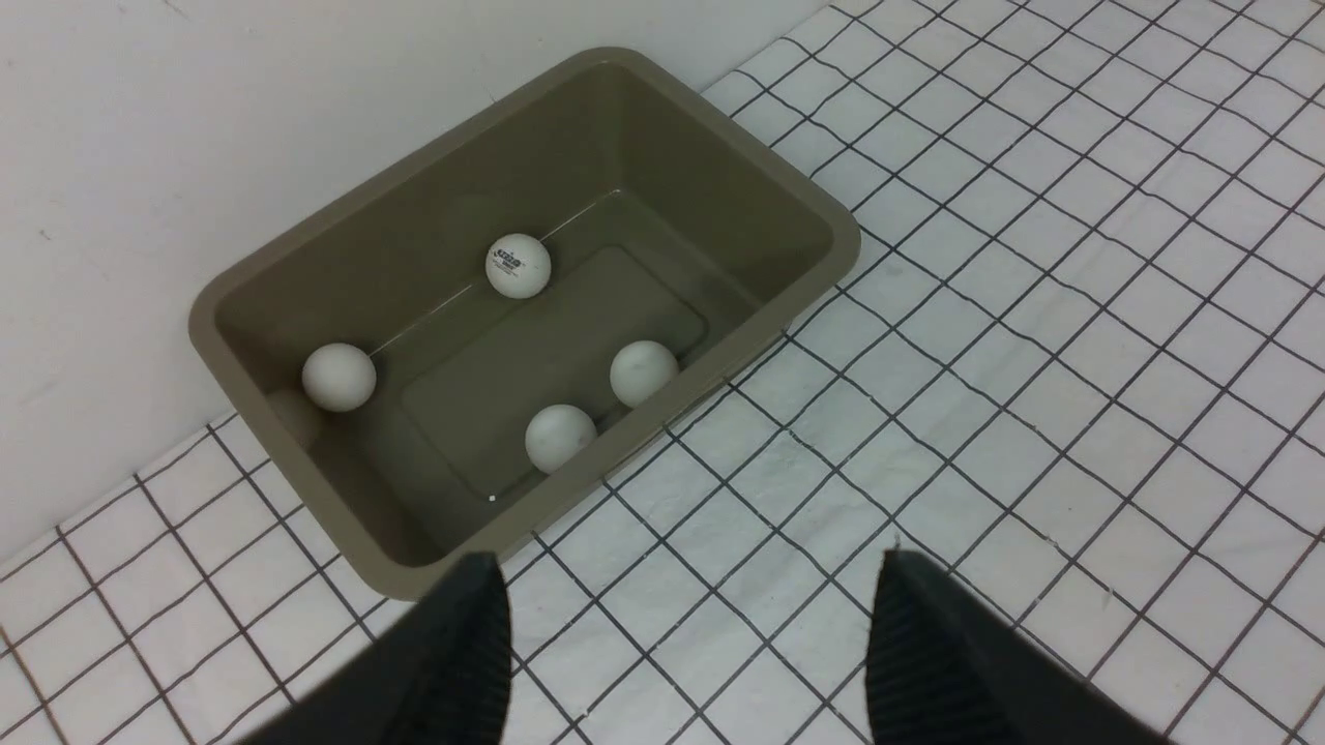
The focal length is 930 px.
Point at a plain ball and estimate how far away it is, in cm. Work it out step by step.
Pixel: (337, 368)
Opposite edges: (306, 393), (371, 361)
Apparent size = √((371 - 306)² + (393 - 361)²) = 72 px
Actual size ≈ 4.0 cm
Distance from the camera = focal length · actual size / apparent size = 930 · 4.0 / 72 = 51.7 cm
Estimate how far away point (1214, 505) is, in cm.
49.5
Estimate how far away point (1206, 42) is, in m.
0.680
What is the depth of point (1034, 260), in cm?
58.6
